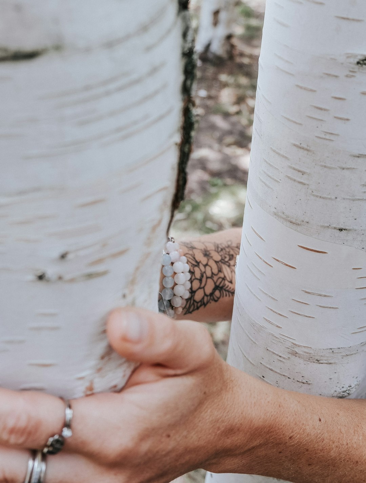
The beaded bracelet at <169, 281> sits twenty inches from the camera.
